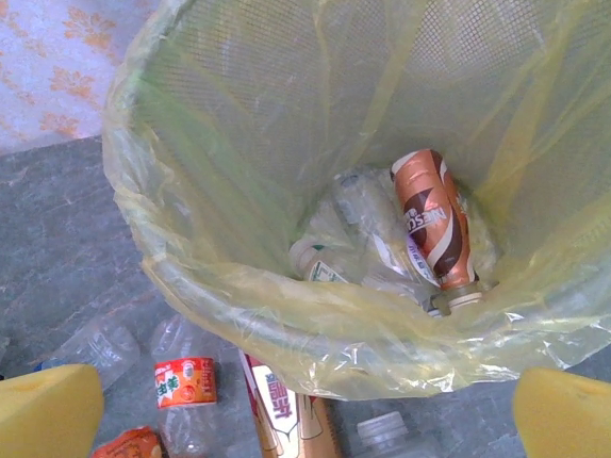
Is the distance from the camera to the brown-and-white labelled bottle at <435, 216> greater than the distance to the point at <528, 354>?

yes

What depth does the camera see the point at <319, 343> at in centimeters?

14.6

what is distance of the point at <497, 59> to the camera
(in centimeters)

28.8

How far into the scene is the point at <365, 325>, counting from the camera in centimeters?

14.5

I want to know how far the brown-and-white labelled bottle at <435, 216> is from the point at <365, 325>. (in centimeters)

26.9

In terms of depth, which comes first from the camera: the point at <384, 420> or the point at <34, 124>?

point at <384, 420>

